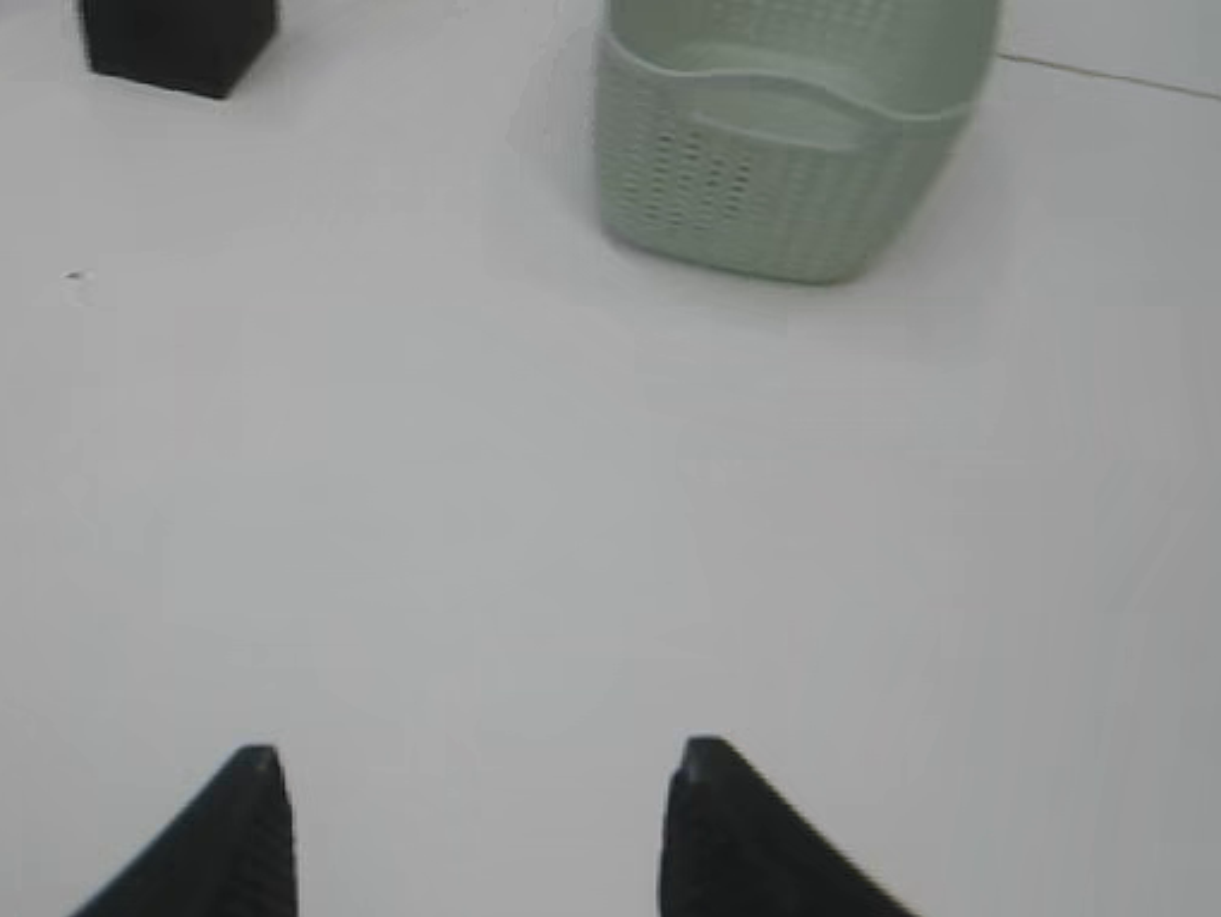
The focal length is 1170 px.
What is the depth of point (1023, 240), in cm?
53.0
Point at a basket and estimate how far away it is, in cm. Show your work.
Pixel: (793, 135)
Edge pixels: (594, 142), (954, 142)
Size in pixels = 954 - 594 = 360 px
Actual size ~ 13.6 cm
Depth = focal length * actual size / size in pixels = 1170 * 13.6 / 360 = 44.2 cm
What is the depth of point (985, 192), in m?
0.549
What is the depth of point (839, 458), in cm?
44.8
